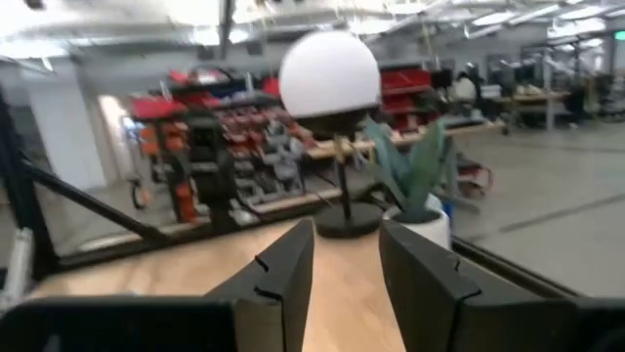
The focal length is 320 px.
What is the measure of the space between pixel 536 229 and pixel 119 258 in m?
2.66

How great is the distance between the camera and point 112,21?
4.01m

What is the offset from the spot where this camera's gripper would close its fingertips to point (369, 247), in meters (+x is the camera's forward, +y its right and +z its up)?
(0.471, 0.092, -0.109)

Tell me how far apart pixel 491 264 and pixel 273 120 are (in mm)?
2043

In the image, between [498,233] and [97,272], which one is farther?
[498,233]

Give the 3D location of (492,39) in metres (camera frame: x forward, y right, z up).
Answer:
(5.169, 2.948, 2.285)

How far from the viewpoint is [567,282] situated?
1.69 m

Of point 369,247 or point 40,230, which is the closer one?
point 369,247

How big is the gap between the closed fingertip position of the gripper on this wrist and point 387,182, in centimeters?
38.2

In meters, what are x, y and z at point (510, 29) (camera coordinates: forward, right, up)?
(5.130, 3.216, 2.430)

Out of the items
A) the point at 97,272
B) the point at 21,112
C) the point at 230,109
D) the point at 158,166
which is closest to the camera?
the point at 158,166

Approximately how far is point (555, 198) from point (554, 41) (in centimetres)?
358.3

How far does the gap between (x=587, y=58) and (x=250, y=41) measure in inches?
206.99

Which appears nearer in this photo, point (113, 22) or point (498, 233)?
point (498, 233)

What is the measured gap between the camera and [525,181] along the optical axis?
135.25 inches

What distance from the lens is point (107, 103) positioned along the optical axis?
15.081 ft

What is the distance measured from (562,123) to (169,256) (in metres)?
6.45

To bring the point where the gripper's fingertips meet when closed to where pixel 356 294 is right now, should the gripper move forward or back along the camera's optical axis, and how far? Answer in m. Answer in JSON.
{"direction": "forward", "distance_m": 0.334}

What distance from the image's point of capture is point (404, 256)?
0.270ft

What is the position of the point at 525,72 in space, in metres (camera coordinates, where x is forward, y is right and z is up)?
(5.221, 3.533, 1.756)

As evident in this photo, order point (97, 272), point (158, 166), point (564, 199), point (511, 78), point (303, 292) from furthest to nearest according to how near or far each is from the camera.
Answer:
point (511, 78) > point (564, 199) > point (97, 272) > point (158, 166) > point (303, 292)

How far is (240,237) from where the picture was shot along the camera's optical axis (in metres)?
0.72

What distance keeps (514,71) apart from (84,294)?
6328 mm

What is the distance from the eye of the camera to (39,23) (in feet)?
12.47

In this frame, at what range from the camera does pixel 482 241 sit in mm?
2288

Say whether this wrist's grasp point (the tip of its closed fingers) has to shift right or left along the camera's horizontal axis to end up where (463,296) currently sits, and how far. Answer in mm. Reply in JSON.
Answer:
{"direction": "right", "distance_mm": 17}

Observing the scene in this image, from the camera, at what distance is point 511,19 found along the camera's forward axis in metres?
5.05
